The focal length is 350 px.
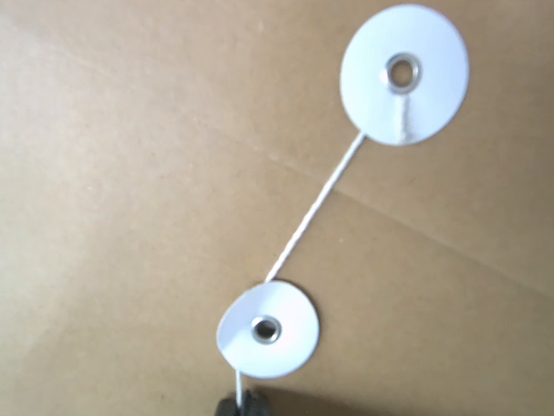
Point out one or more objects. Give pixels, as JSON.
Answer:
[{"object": "string", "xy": [311, 211]}]

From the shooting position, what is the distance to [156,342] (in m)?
0.086

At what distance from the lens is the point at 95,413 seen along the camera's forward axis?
94 millimetres

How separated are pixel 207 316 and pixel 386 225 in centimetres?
4.5

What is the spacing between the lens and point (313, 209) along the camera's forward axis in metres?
0.074

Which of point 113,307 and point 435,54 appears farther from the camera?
point 113,307

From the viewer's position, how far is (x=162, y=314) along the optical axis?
0.277 feet

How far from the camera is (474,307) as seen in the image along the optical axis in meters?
0.073

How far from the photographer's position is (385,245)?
0.240ft

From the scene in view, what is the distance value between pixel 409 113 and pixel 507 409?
0.195 ft

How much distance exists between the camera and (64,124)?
0.078 metres

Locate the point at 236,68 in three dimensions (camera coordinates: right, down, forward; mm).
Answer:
(-8, -26, 70)

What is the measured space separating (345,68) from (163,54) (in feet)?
0.121

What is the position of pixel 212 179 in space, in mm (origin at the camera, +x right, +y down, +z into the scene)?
(-14, -6, 76)

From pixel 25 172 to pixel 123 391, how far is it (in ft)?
0.195

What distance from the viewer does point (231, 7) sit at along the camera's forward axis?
0.224ft

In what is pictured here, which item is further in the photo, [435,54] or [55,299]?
[55,299]
